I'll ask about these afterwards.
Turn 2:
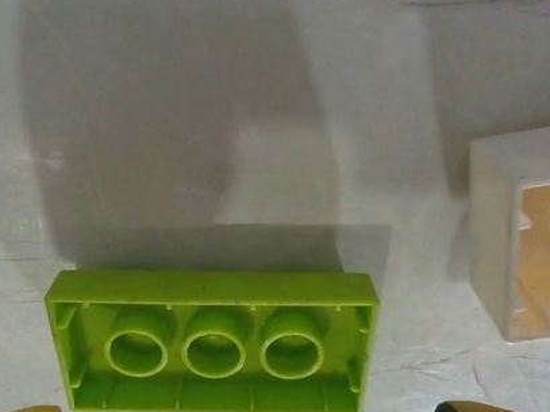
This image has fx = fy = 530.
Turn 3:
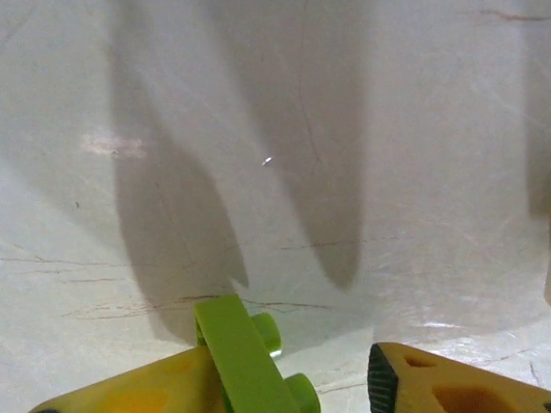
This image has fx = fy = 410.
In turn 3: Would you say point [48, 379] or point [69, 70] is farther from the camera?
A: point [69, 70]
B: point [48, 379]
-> B
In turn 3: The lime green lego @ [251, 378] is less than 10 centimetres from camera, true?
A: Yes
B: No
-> A
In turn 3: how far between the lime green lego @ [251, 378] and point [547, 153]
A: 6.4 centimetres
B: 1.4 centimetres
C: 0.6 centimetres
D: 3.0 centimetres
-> A
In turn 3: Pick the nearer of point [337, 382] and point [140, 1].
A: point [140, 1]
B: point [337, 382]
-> A
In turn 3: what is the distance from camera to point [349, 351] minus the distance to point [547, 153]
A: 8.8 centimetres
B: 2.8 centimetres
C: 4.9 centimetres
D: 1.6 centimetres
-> B
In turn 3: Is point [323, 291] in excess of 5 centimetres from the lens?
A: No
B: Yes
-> B
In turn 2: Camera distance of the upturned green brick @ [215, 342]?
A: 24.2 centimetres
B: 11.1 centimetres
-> B
